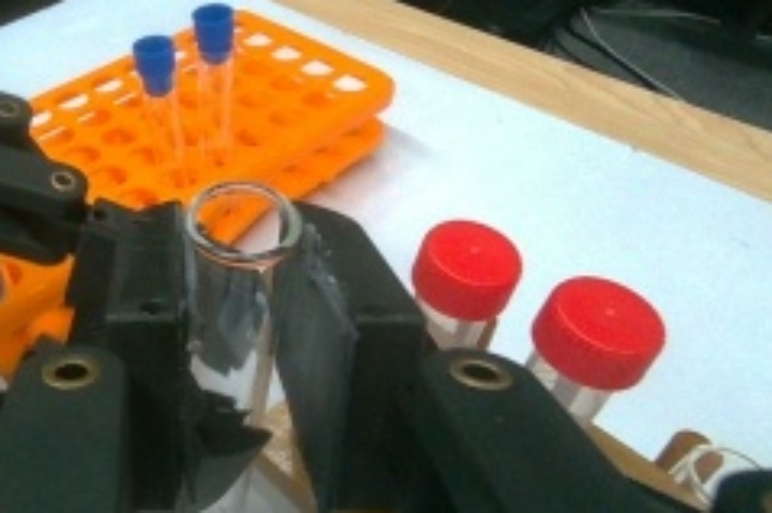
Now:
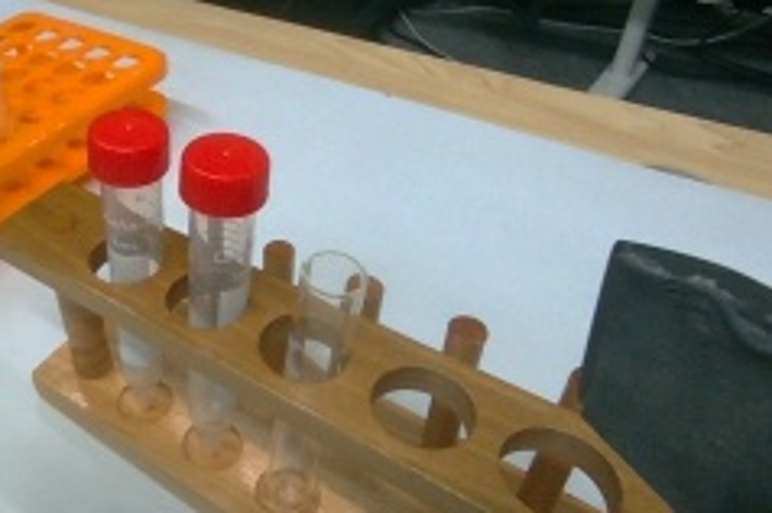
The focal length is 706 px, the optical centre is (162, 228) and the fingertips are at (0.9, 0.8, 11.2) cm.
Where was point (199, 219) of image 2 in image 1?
[574, 387]
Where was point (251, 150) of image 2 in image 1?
[642, 314]
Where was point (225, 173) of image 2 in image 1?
[614, 343]
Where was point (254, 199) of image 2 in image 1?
[638, 373]
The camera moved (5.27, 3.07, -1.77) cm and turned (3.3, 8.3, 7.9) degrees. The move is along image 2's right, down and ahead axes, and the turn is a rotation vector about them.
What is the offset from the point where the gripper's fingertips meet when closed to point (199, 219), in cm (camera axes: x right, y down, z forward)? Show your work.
Same point in image 1: (574, 387)
Lens distortion: small
Without the rotation = (574, 387) rotated by (-3.3, -8.3, -7.9) degrees = (470, 369)
Disparity in x = 470 - 199 = 271 px
Pixels from centre = 470 - 162 = 308 px
Depth = (focal length * move right - pixels from centre * move ahead) / disparity = (706 * 5.27 - 308 * (-1.77)) / 271 = (3720.62 - (-545.16)) / 271 = 4265.78 / 271 = 15.7 cm
Right of the camera = (x - centre x) * depth / focal length = (199 - 162) * 15.7 / 706 = 0.8 cm
Down from the camera = (y - centre y) * depth / focal length = (219 - 228) * 15.7 / 706 = -0.2 cm
Offset = (right, down, depth) - fingertips = (0.8, -0.2, 15.7) - (0.9, 0.8, 11.2) = (-0.1, -1.0, 4.5) cm
Between the fingers? no
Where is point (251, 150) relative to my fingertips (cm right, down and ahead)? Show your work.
Same point in image 1: (642, 314)
Lens distortion: small
Without the rotation = (642, 314) rotated by (-3.3, -8.3, -7.9) degrees = (517, 291)
Disparity in x = 517 - 251 = 266 px
Pixels from centre = 517 - 162 = 355 px
Depth = (focal length * move right - pixels from centre * move ahead) / disparity = (706 * 5.27 - 355 * (-1.77)) / 266 = (3720.62 - (-628.35)) / 266 = 4348.97 / 266 = 16.3 cm
Right of the camera = (x - centre x) * depth / focal length = (251 - 162) * 16.3 / 706 = 2.1 cm
Down from the camera = (y - centre y) * depth / focal length = (150 - 228) * 16.3 / 706 = -1.8 cm
Offset = (right, down, depth) - fingertips = (2.1, -1.8, 16.3) - (0.9, 0.8, 11.2) = (1.2, -2.6, 5.1) cm
Between the fingers? no
